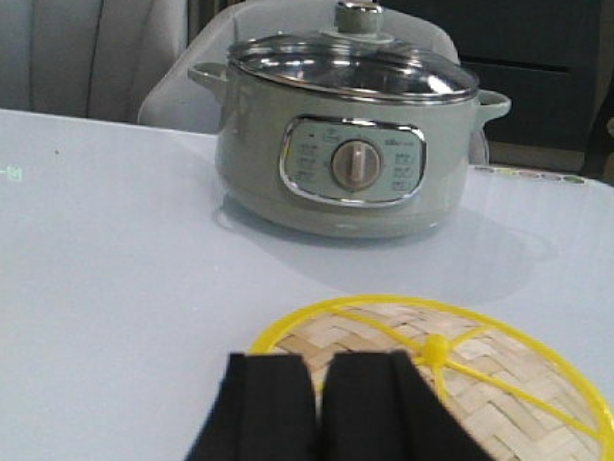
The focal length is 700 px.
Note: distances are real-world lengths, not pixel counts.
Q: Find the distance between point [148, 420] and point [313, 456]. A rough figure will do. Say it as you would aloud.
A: Thirty-two centimetres
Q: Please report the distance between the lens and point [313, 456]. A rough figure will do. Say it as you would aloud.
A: Ten centimetres
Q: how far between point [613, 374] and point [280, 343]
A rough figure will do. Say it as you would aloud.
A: Twenty-three centimetres
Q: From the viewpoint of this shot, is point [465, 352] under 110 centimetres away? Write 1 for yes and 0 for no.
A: 1
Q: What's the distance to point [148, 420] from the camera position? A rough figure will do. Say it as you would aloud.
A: Thirty-nine centimetres
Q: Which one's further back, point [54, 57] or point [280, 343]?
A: Point [54, 57]
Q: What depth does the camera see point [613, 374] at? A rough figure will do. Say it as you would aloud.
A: Forty-nine centimetres
